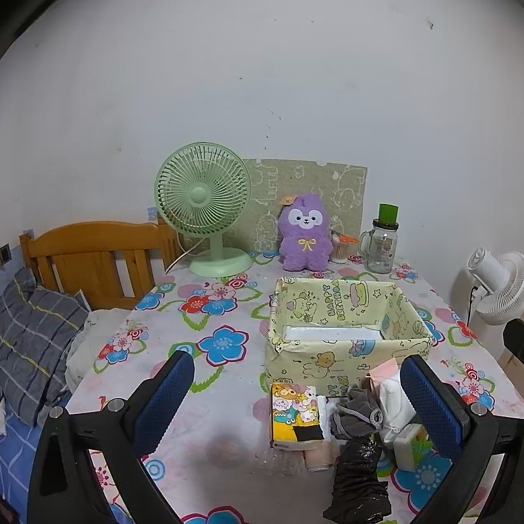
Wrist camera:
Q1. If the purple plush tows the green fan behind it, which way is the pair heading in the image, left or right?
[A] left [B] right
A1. B

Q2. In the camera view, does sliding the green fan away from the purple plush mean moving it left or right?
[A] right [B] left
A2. B

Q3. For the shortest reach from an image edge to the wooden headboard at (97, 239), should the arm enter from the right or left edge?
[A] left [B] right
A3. A

